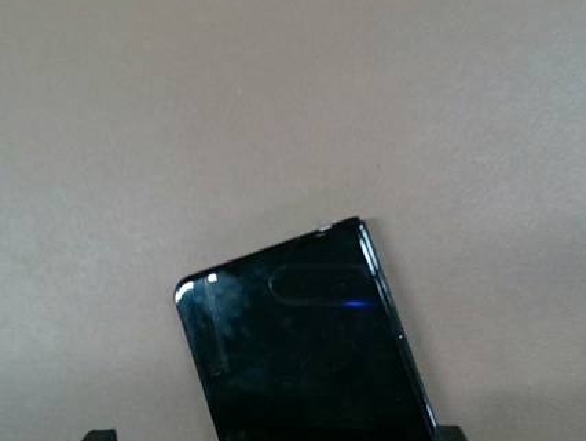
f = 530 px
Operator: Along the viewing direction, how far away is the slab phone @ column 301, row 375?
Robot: About 17.7cm.
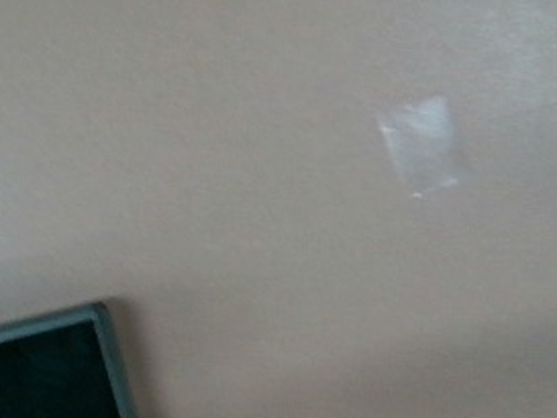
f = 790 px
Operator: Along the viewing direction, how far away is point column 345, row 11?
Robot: About 26.5cm.
